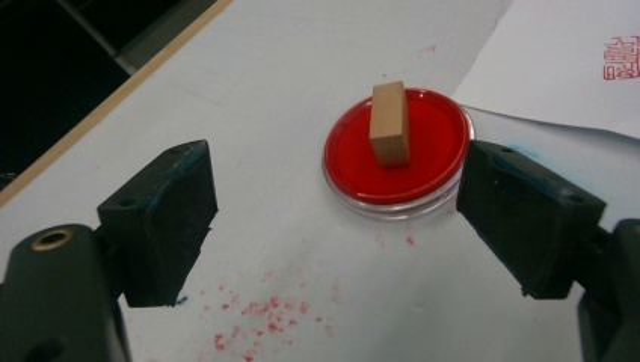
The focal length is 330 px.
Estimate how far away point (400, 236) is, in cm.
15.7
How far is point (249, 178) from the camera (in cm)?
21.9
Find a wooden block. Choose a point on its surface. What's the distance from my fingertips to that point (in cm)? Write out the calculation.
Where the fingertips would meet: at (334, 167), depth ≈ 10.8 cm
Wooden block: at (390, 112), depth ≈ 15.2 cm
Ahead = object depth - fingertip depth = 15.2 - 10.8 = 4.4 cm
Right of the fingertips ≈ 2.8 cm
Down from the fingertips ≈ -2.7 cm
Distance = √(ahead² + right² + down²) = √(4.4² + 2.8² + (-2.7)²) = 5.9 cm
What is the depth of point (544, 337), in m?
0.115
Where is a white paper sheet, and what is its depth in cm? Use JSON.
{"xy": [554, 74], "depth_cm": 17.4}
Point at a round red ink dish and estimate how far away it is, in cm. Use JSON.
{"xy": [399, 192], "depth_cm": 15.4}
